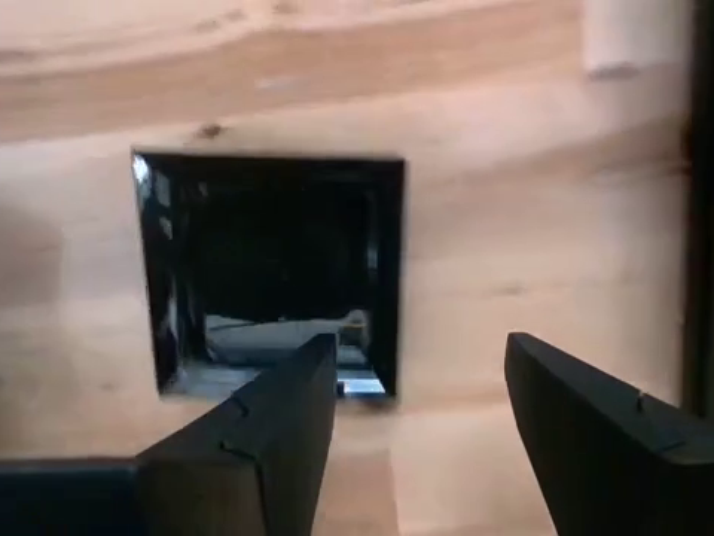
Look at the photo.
Input: Depth estimate for point x=92, y=195, please. Answer in a sentence.
Output: From the lens, point x=92, y=195 is about 13.4 centimeters away.
Input: Find the depth of point x=139, y=372. Answer in a sentence.
Output: Along the camera's viewing axis, point x=139, y=372 is 14.5 centimeters out.
Input: What's the camera depth reading for the square plate near x=277, y=276? Answer in a sentence.
Output: Looking through the camera, the square plate near x=277, y=276 is about 13.4 centimeters away.
Input: What depth does the camera see point x=345, y=222 at? Answer in a sentence.
Output: Looking through the camera, point x=345, y=222 is about 13.0 centimeters away.
